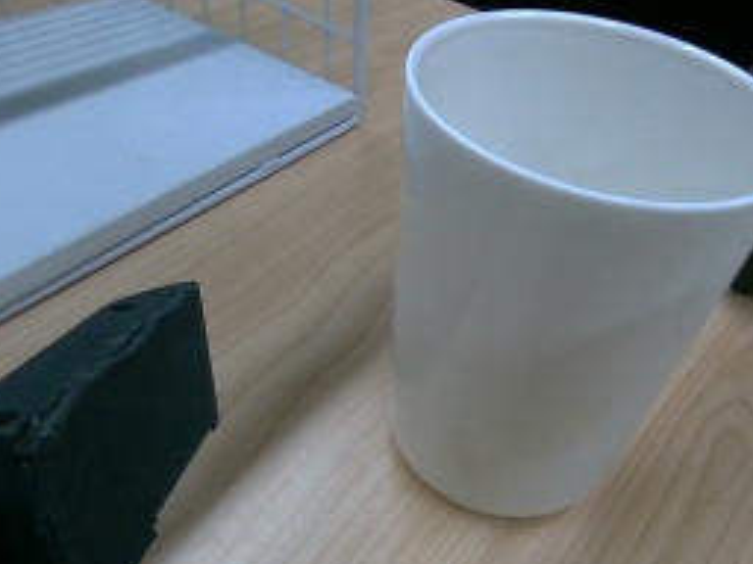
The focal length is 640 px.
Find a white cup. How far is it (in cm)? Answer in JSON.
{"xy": [607, 157], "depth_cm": 15.2}
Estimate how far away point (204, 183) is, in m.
0.228
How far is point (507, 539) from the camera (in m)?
0.163
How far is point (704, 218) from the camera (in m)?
0.098
